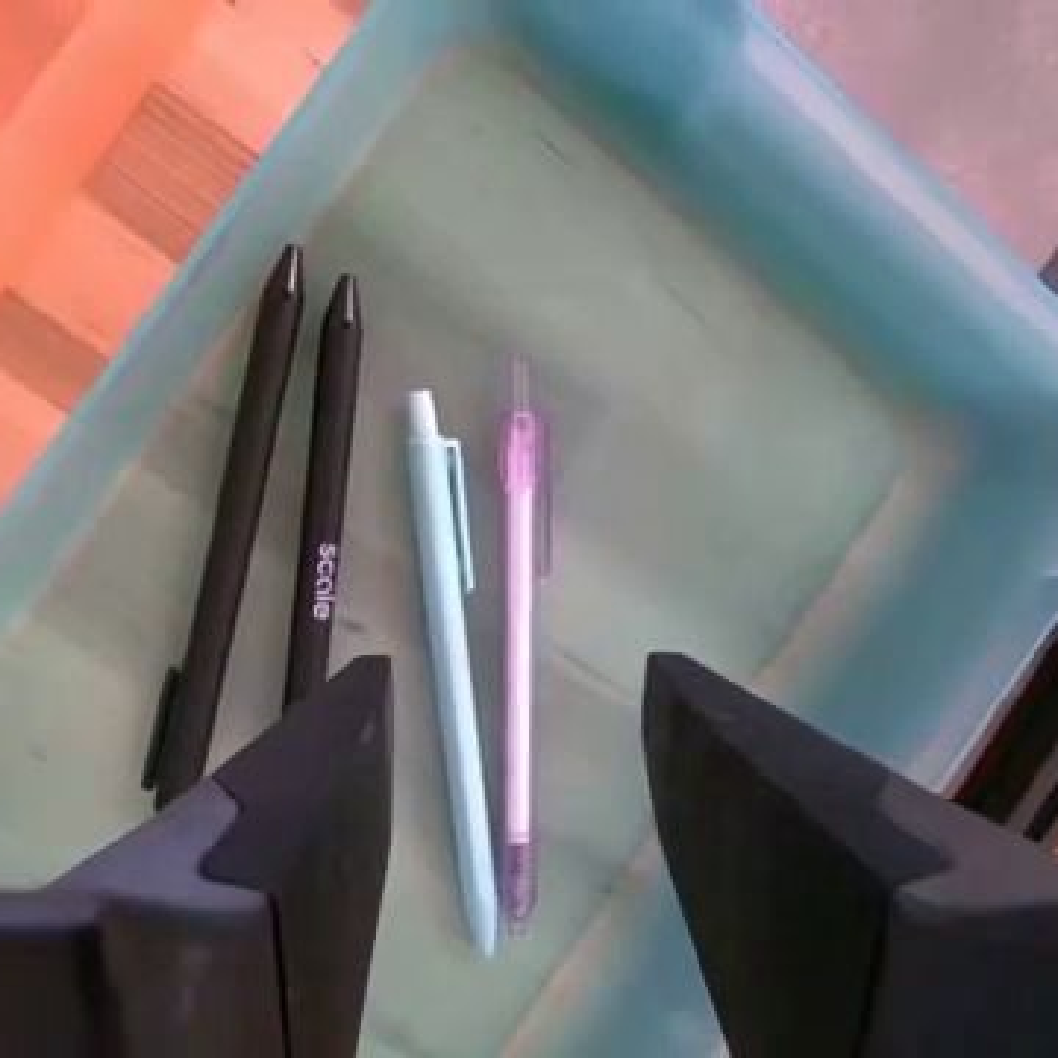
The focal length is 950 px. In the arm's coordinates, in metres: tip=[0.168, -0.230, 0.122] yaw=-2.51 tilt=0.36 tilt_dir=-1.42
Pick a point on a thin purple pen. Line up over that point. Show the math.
Thin purple pen: pixel (524, 430)
Spot straight below the gripper: (393, 580)
Offset right in the picture: about 0.032 m
Offset up in the picture: about 0.037 m
Picture right, in the arm's axes = (cos(yaw), sin(yaw)) = (cos(-2.51), sin(-2.51)) = (-0.807, -0.590)
Picture up, in the arm's axes = (-sin(yaw), cos(yaw)) = (0.590, -0.807)
Move = offset right * picture right + offset up * picture up = 0.032 * (-0.807, -0.590) + 0.037 * (0.590, -0.807) = (-0.004, -0.049) m
Target = tip + move = (0.168, -0.230) + (-0.004, -0.049) = (0.164, -0.279) m
Distance to move = sqrt((-0.004)^2 + (-0.049)^2) = 0.049 m
Lined up before the move (within 0.02 m)? 0.049 >= 0.02, so no
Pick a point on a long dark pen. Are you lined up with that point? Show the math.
Long dark pen: pixel (192, 686)
Spot straight below the gripper: (393, 580)
Offset right in the picture: about -0.050 m
Offset up in the picture: about -0.024 m
Picture right, in the arm's axes = (cos(yaw), sin(yaw)) = (cos(-2.51), sin(-2.51)) = (-0.807, -0.590)
Picture up, in the arm's axes = (-sin(yaw), cos(yaw)) = (0.590, -0.807)
Move = offset right * picture right + offset up * picture up = -0.050 * (-0.807, -0.590) + (-0.024) * (0.590, -0.807) = (0.026, 0.049) m
Target = tip + move = (0.168, -0.230) + (0.026, 0.049) = (0.194, -0.181) m
Distance to move = sqrt(0.026^2 + 0.049^2) = 0.055 m
Lined up (within 0.02 m)? 0.055 >= 0.02, so no
